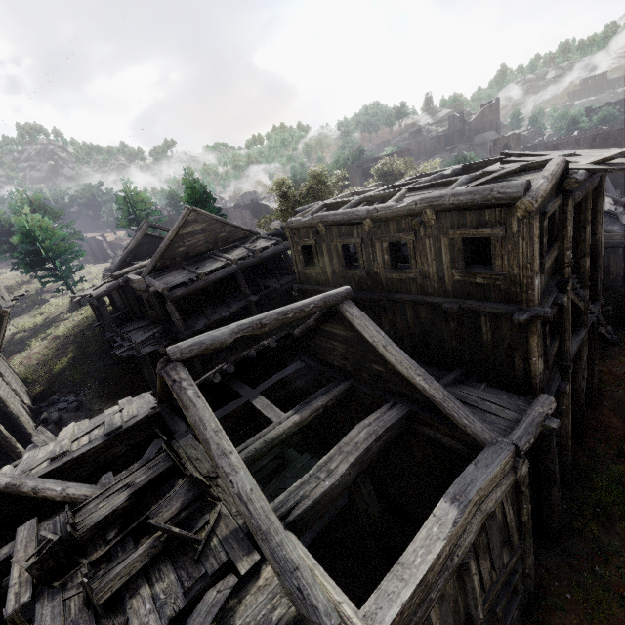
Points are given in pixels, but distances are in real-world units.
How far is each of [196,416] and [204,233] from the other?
1695cm

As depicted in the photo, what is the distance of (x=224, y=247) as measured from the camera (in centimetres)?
2145

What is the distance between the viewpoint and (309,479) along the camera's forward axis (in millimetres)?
6711

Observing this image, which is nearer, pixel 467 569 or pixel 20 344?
pixel 467 569

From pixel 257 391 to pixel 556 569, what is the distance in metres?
10.2

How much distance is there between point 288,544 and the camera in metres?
4.83

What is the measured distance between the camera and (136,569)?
531 centimetres

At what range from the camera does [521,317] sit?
7570 mm

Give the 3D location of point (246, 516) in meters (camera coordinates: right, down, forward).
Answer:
(-1.07, 3.29, 5.05)

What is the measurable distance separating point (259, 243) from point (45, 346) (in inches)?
759

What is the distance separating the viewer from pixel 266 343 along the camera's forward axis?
35.5 feet

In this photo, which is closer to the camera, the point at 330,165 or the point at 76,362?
the point at 76,362

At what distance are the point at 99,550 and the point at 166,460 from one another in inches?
76.6

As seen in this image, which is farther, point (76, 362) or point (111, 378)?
point (76, 362)

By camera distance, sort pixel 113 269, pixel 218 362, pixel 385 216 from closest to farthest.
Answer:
1. pixel 385 216
2. pixel 218 362
3. pixel 113 269

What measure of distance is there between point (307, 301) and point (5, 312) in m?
15.8

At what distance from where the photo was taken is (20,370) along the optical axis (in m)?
21.1

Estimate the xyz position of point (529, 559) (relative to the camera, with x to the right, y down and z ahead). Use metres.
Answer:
(5.42, 6.15, 7.80)

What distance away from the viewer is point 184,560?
5605 millimetres

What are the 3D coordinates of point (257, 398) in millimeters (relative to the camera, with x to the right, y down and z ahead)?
(-1733, 2714, 9812)

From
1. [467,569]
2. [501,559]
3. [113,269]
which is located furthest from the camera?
[113,269]

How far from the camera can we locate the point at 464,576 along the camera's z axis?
5535mm

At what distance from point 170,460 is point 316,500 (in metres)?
3.74
